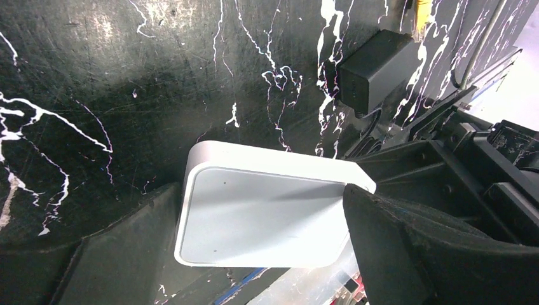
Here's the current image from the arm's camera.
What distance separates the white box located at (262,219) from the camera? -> Estimated at 14.7 centimeters.
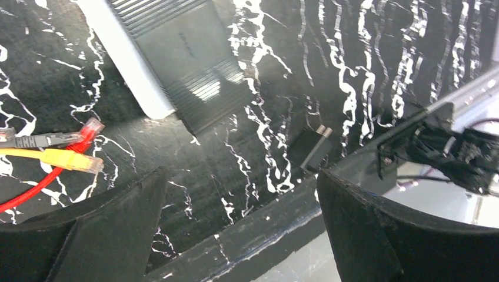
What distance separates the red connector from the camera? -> Estimated at 21.5 centimeters.
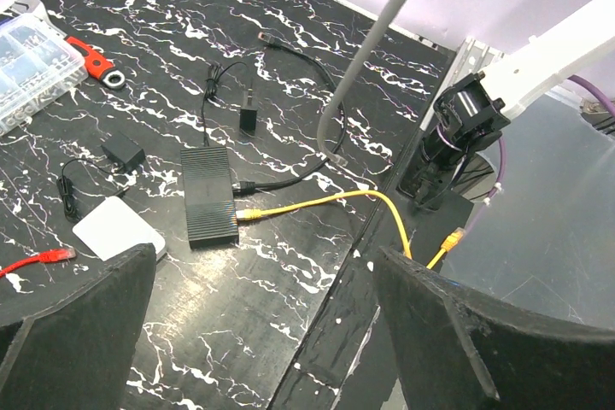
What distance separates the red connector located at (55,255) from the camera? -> Estimated at 46.4 centimeters.
